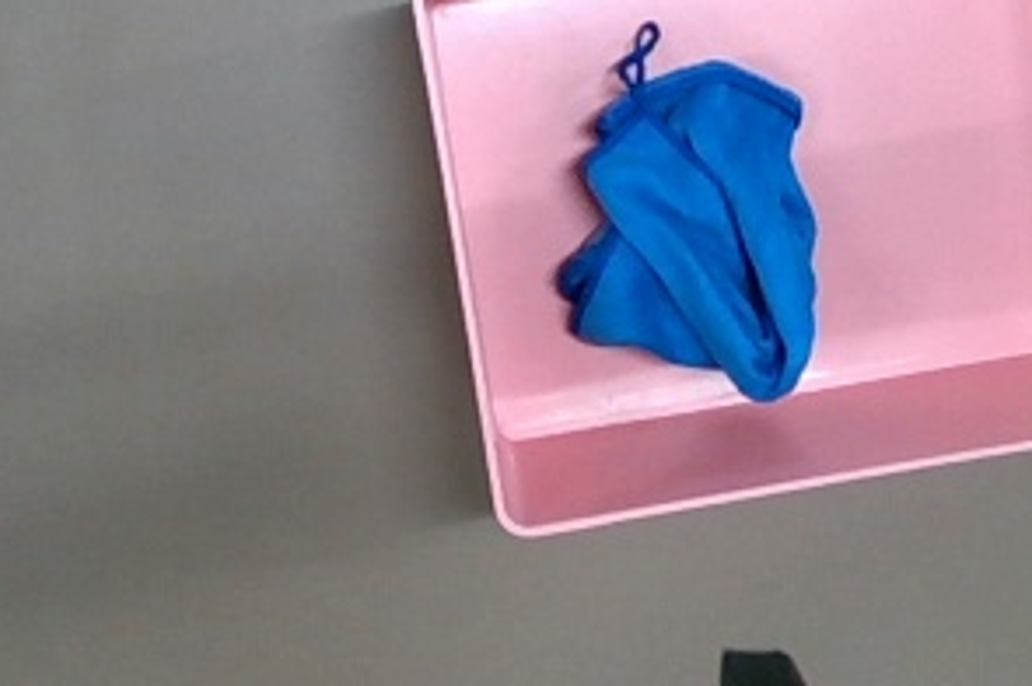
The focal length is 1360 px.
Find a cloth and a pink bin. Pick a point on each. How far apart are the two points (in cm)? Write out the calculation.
Cloth: pixel (694, 225), depth ≈ 60.7 cm
Pink bin: pixel (823, 463), depth ≈ 58.0 cm
Offset in the image plane ≈ 11.3 cm
Depth offset = 60.7 - 58.0 = 2.7 cm
Straight-line distance = √(offset in the image plane² + depth offset²) = √(11.3² + 2.7²) = 11.6 cm
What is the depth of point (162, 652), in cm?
66.6
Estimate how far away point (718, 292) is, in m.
0.602
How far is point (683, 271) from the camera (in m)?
0.606
